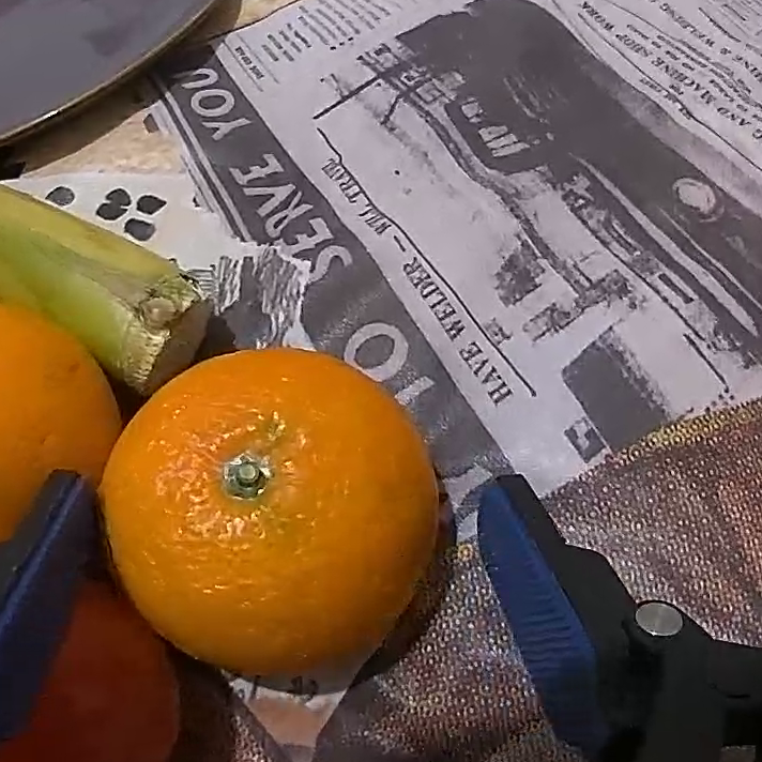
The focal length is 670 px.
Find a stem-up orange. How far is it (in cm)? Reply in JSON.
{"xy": [273, 514], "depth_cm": 10.0}
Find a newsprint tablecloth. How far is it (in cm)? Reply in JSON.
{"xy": [680, 214], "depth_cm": 15.5}
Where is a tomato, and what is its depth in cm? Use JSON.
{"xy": [80, 706], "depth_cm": 8.9}
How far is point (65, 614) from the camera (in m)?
0.090
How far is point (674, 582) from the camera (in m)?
0.107
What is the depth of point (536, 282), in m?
0.156
